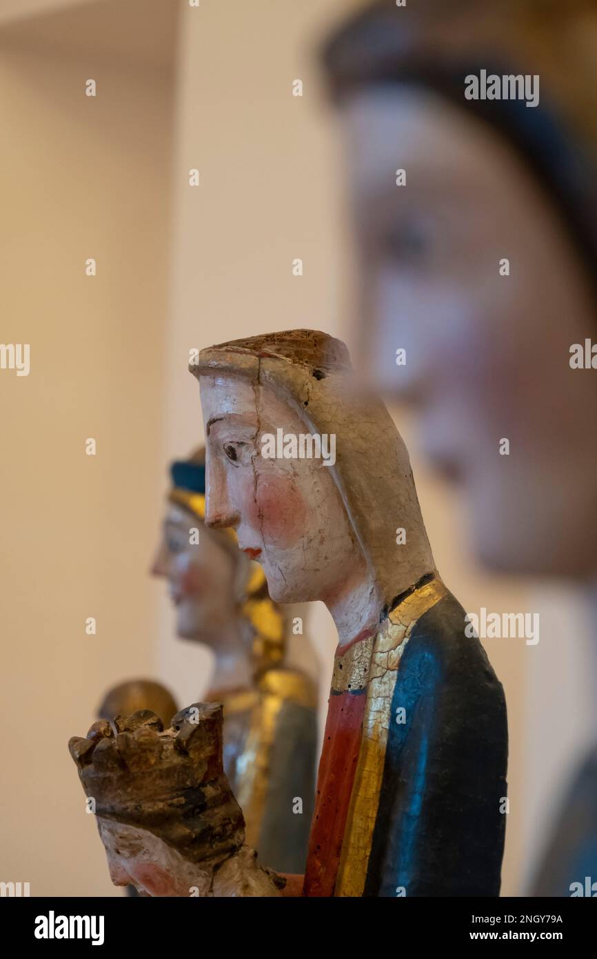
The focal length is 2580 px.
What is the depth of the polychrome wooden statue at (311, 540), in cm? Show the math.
Opposite edges: (293, 329), (293, 896)
Physical size ≈ 31.9 cm
Size in the image = 896 − 329 = 567 px
Depth = focal length × physical size ÷ size in the image = 2580 × 31.9 ÷ 567 = 145.2 cm
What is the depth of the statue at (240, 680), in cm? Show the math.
Opposite edges: (198, 450), (301, 873)
Physical size ≈ 32.6 cm
Size in the image = √((301 − 198)² + (873 − 450)²) = 435 px
Depth = focal length × physical size ÷ size in the image = 2580 × 32.6 ÷ 435 = 193.4 cm
